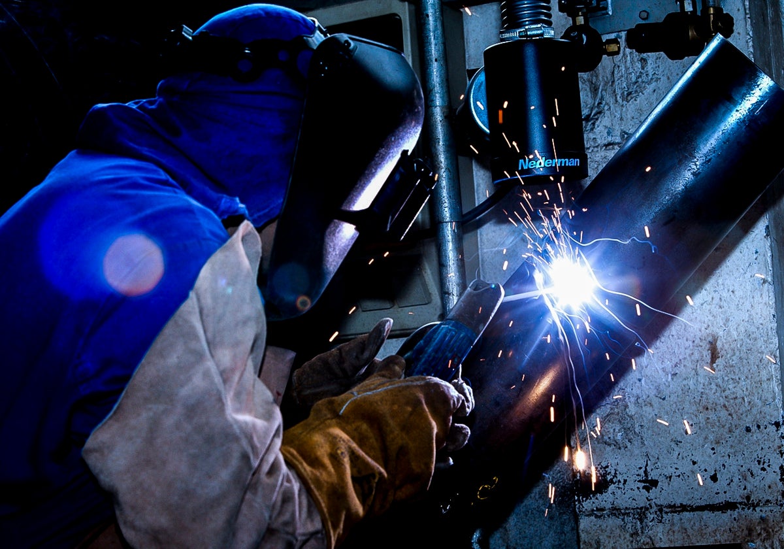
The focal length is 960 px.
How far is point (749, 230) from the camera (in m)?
1.430
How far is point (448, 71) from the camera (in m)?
1.483
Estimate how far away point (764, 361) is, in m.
1.420
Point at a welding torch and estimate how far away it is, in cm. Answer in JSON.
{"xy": [451, 333], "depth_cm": 110.1}
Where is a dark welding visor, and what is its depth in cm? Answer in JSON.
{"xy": [345, 168], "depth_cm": 101.3}
